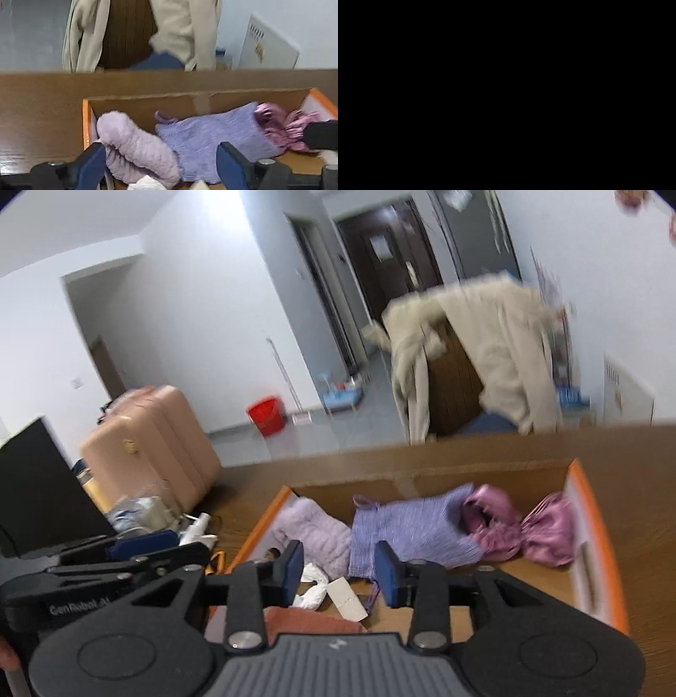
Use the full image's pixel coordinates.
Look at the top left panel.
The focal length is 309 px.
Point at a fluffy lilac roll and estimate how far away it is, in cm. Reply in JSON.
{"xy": [138, 148], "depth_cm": 30.2}
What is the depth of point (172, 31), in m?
1.024
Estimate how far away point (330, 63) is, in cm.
99.5
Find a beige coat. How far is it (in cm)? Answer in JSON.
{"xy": [155, 4], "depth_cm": 100.4}
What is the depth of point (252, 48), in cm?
150.5
